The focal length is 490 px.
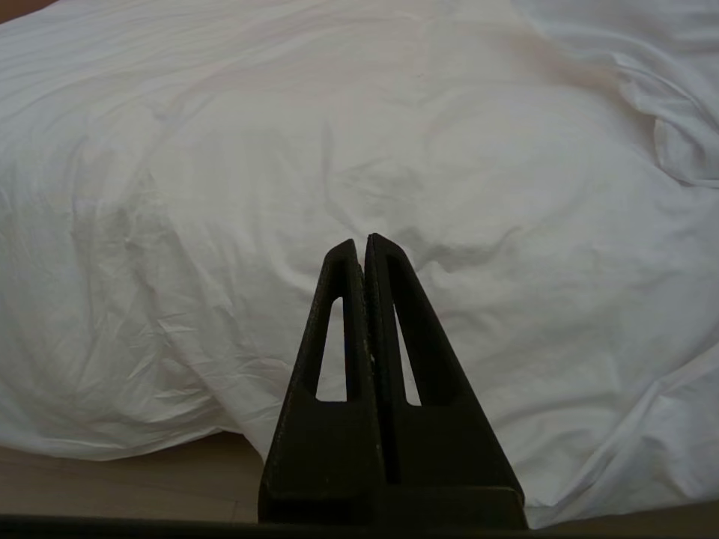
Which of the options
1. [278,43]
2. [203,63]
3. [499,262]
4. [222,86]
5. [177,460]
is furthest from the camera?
[177,460]

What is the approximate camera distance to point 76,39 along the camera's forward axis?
0.725 metres

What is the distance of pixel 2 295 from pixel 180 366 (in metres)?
0.239

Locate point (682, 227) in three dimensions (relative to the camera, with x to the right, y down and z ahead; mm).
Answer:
(292, -38, 468)

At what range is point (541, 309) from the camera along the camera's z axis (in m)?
0.475

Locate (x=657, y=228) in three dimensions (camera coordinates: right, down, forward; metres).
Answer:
(0.272, -0.037, 0.471)

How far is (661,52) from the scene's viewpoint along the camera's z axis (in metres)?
0.535

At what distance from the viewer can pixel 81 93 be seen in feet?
1.892

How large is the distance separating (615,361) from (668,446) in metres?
0.102

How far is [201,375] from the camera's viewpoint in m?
0.514

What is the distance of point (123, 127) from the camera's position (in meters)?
0.535

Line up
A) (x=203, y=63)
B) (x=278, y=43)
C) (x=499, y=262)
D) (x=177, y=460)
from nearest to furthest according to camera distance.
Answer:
(x=499, y=262) → (x=203, y=63) → (x=278, y=43) → (x=177, y=460)

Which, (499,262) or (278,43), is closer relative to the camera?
(499,262)

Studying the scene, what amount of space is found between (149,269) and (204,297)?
70 millimetres

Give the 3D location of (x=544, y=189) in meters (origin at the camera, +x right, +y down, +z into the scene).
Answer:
(0.177, -0.077, 0.489)

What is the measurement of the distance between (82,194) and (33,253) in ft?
0.311

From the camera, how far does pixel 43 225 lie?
51.6cm

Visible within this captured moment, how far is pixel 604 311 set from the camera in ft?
1.550

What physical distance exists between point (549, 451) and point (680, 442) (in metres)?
0.116

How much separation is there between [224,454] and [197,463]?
0.048 metres

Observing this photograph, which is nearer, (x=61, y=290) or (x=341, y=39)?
(x=61, y=290)

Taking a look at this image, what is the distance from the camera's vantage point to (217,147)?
1.698ft

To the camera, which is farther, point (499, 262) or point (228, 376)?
point (228, 376)
